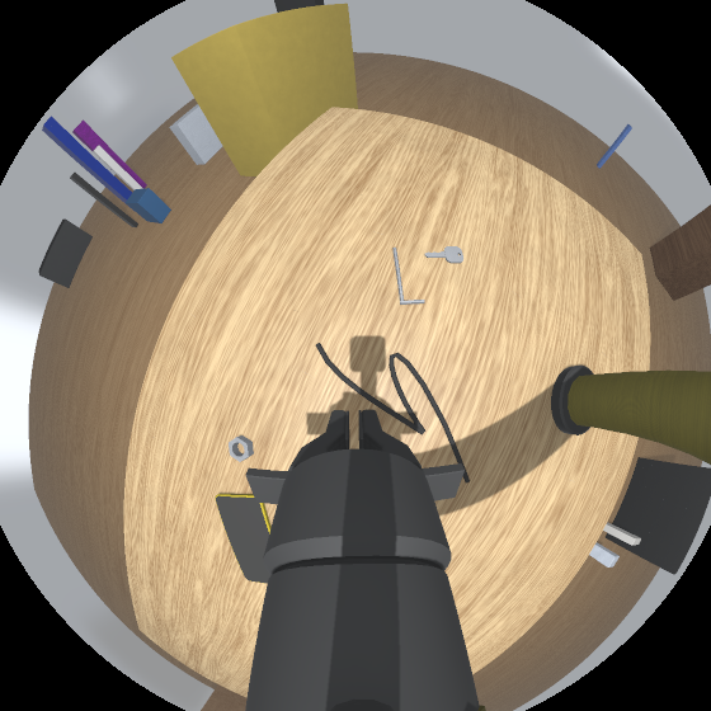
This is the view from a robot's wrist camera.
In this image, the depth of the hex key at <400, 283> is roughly 26.4 centimeters.
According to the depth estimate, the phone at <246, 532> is 22.7 centimeters from the camera.
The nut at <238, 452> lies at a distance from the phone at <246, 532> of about 10.9 centimeters.
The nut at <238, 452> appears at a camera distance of 24.7 centimeters.
